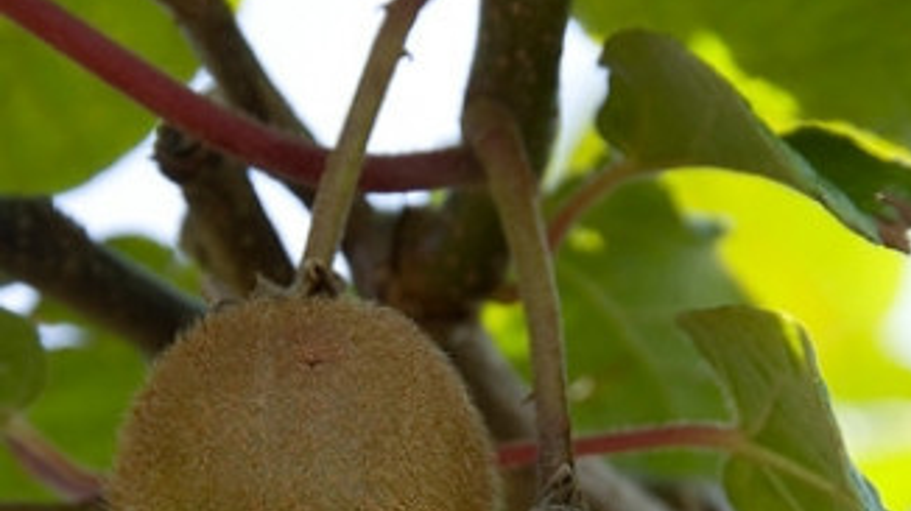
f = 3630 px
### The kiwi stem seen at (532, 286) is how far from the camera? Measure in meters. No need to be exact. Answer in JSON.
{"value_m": 0.45}

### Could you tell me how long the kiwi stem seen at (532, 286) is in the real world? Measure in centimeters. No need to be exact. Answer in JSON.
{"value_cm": 5}

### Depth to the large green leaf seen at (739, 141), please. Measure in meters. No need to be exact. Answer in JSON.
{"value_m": 0.46}

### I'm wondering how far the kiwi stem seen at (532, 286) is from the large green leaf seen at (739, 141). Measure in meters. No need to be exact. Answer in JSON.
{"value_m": 0.03}

